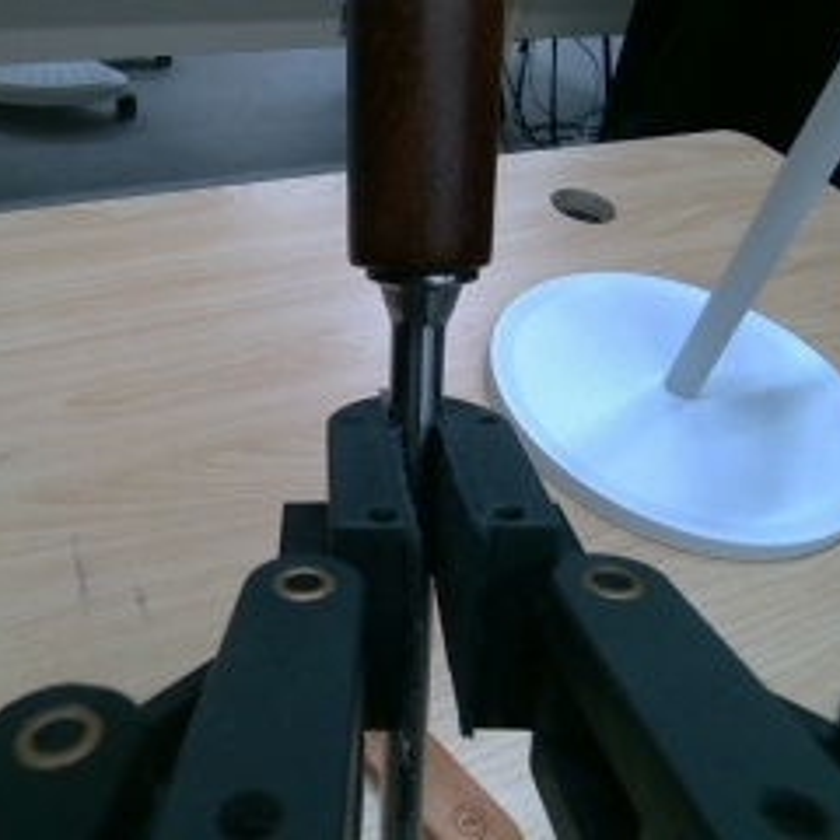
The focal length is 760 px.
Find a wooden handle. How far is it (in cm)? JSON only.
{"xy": [421, 43], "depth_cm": 8.6}
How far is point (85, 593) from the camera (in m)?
0.299
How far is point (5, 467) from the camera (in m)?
0.339
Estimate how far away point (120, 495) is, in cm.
33.4
